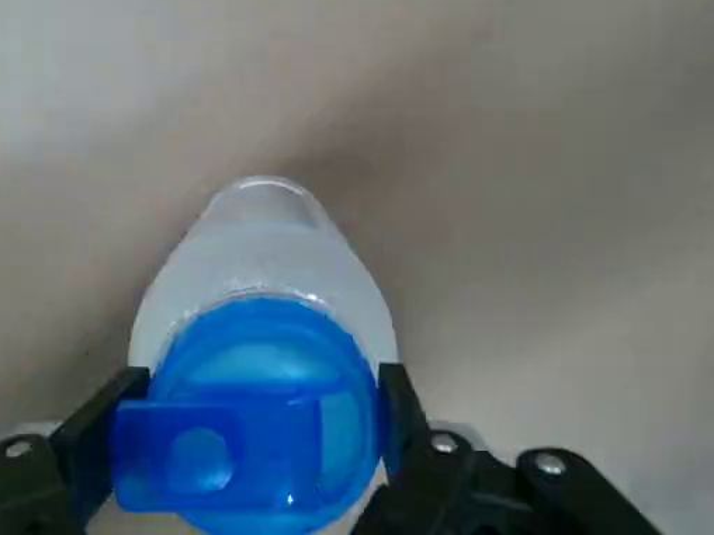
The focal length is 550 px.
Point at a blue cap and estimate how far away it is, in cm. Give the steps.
Location: (252, 437)
Edge pixels: (115, 414), (375, 414)
Apparent size = 375 - 115 = 260 px
Real size ≈ 6.2 cm
Distance from the camera = focal length · real size / apparent size = 550 · 6.2 / 260 = 13.1 cm
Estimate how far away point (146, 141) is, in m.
0.411
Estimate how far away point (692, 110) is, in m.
0.432
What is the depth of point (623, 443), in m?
0.514
